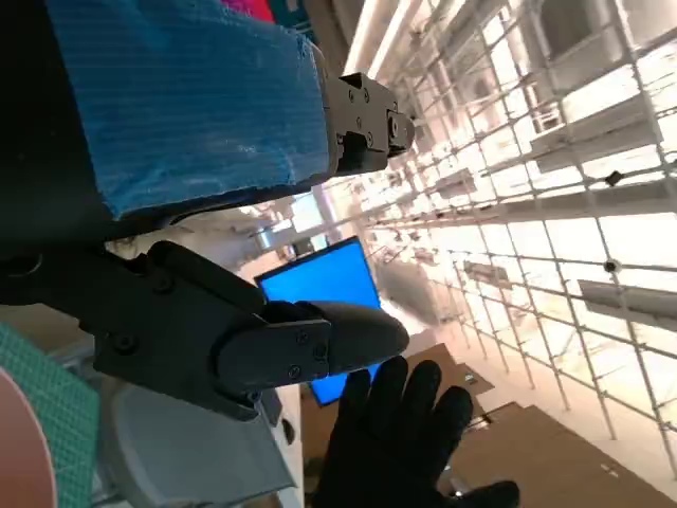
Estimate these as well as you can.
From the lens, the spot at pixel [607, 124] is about 2.7 m away.
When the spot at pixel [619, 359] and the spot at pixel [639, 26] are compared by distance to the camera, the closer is the spot at pixel [639, 26].
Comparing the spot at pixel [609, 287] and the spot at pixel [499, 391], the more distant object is the spot at pixel [499, 391].
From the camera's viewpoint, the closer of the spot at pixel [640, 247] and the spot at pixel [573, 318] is the spot at pixel [640, 247].
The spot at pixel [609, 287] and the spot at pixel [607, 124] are 1.3 m apart.
